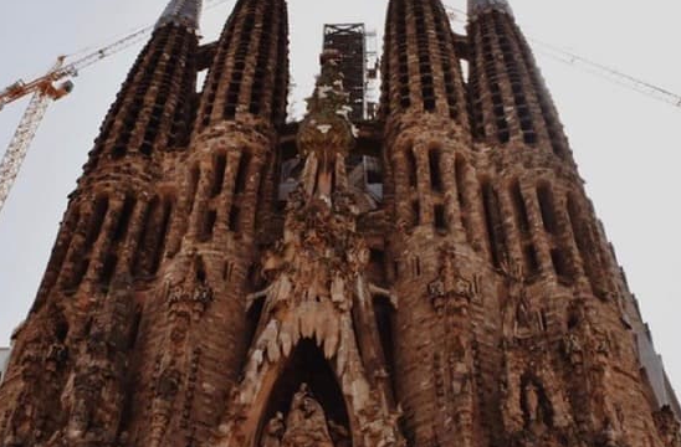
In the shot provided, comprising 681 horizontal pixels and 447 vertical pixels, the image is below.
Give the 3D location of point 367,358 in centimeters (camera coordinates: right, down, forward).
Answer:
(49, 248, 1725)

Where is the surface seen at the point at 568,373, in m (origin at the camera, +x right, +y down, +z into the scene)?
(4.25, 2.79, 17.52)

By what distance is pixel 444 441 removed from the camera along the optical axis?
53.7 ft

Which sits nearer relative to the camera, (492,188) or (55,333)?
(55,333)

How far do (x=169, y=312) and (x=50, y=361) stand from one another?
2.53m

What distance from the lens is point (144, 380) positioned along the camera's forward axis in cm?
1821

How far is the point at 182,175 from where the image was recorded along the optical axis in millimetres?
24030

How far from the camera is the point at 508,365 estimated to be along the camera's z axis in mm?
16936

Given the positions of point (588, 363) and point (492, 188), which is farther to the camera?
point (492, 188)

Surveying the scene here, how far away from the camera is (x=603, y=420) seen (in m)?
16.4

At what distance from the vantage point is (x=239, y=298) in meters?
20.3

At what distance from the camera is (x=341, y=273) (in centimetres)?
1820

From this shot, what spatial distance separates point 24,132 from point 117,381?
4210 centimetres

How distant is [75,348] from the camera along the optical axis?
1868 centimetres

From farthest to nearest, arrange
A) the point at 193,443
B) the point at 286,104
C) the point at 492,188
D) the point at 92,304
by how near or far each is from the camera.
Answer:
the point at 286,104
the point at 492,188
the point at 92,304
the point at 193,443

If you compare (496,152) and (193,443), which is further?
(496,152)

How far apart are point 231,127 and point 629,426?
12.9 metres

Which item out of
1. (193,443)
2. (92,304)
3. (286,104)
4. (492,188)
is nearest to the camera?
(193,443)

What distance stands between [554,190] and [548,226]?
0.96 m

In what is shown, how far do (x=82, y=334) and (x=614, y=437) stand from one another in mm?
10554

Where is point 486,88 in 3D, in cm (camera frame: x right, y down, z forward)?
(415, -384, 2696)

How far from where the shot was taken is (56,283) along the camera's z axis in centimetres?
2062

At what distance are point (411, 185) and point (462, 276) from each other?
159 inches
